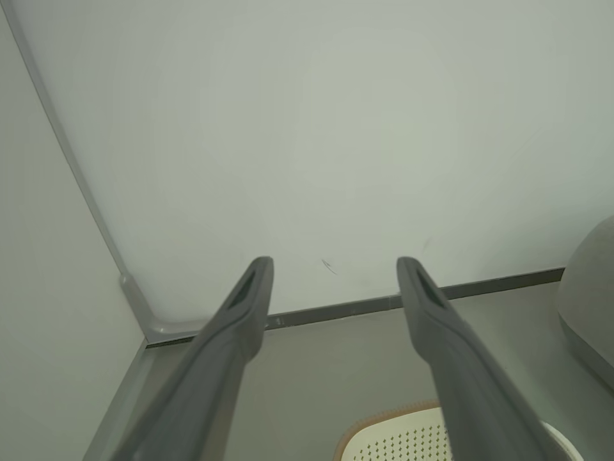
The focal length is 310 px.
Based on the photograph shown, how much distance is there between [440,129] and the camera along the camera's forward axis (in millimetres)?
713

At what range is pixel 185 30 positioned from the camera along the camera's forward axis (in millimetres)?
655

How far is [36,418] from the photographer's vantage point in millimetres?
528

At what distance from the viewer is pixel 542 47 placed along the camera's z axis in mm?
629

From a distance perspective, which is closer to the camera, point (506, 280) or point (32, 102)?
point (32, 102)

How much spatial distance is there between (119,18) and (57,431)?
0.786m

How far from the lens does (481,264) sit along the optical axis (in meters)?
0.866

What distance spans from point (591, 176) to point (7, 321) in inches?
51.67

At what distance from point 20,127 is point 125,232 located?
0.974ft

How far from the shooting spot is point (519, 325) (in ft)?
2.543

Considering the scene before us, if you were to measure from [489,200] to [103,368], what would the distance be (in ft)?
3.347

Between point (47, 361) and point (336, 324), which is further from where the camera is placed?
point (336, 324)

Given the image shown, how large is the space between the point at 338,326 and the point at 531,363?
507mm

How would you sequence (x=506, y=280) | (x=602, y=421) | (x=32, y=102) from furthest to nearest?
(x=506, y=280)
(x=32, y=102)
(x=602, y=421)

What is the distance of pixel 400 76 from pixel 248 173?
0.408 metres

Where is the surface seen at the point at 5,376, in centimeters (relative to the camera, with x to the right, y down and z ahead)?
(-47.0, 22.7, 49.7)

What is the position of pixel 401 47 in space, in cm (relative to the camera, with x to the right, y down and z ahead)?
(20.1, -38.8, 64.6)

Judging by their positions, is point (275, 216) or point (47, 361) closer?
point (47, 361)

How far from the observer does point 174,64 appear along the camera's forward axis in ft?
2.239

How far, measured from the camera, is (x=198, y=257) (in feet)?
2.822

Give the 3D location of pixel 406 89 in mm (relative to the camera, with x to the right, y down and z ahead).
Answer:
(222, -315, 680)

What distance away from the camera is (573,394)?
578 mm

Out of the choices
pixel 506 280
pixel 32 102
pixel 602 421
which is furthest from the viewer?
pixel 506 280
